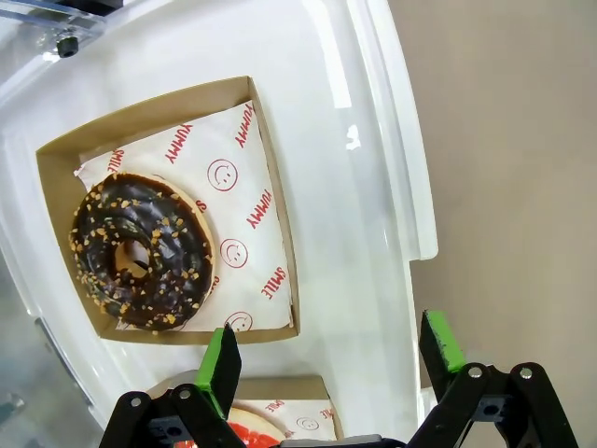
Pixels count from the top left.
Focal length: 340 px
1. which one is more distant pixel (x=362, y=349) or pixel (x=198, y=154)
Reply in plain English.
Of the two, pixel (x=362, y=349) and pixel (x=198, y=154), the farther is pixel (x=362, y=349).
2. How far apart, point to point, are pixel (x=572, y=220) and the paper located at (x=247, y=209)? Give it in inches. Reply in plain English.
Taking depth into account, pixel (x=572, y=220) and the paper located at (x=247, y=209) are 8.3 in apart.
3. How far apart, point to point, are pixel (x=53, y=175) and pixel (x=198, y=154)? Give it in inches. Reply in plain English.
Pixel (x=53, y=175) and pixel (x=198, y=154) are 3.8 in apart.
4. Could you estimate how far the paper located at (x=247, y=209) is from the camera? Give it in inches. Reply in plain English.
The paper located at (x=247, y=209) sits 7.1 in from the camera.
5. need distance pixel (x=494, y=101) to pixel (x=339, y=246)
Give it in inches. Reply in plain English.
The vector from pixel (x=494, y=101) to pixel (x=339, y=246) has a length of 4.8 in.
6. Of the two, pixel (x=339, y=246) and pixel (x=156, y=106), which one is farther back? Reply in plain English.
Ranking pixel (x=339, y=246) and pixel (x=156, y=106) by depth, the farther comes out as pixel (x=339, y=246).
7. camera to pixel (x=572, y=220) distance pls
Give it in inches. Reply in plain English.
Pixel (x=572, y=220) appears at a camera distance of 6.8 in.
